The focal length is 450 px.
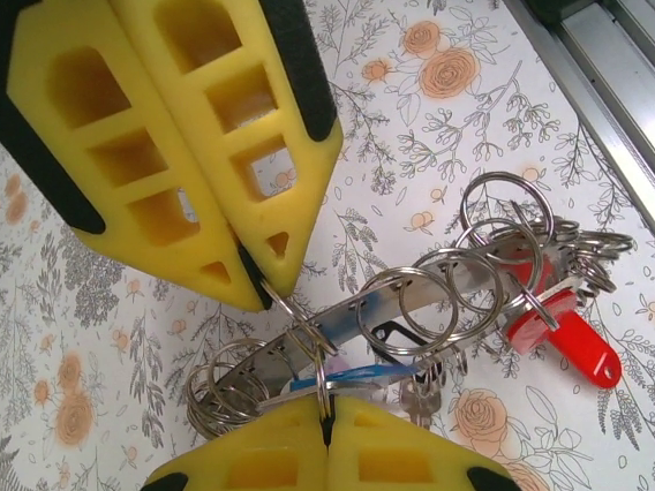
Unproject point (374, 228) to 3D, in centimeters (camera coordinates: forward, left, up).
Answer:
(29.7, -3.1, 1.1)

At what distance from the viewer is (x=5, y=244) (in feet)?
1.653

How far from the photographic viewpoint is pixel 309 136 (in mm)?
76

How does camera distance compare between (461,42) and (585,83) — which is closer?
(585,83)

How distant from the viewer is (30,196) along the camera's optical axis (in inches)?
20.13

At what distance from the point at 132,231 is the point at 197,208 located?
0.040ft

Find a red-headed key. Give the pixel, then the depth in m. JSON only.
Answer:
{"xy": [564, 338], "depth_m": 0.210}

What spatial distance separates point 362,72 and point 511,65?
4.21 inches

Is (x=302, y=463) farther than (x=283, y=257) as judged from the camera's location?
No

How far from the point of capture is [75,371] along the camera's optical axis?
385 mm

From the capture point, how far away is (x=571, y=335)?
0.209 m

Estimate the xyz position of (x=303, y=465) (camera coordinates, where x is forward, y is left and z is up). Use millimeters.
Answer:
(64, 3, -32)

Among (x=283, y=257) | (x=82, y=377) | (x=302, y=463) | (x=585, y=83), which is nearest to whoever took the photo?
(x=302, y=463)

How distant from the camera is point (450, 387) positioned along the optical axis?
0.246 metres

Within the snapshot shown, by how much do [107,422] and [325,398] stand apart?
13.29 inches

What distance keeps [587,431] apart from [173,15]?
9.49 inches

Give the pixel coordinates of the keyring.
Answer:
(349,312)

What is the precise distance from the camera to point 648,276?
222mm

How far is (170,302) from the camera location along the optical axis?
0.359 m
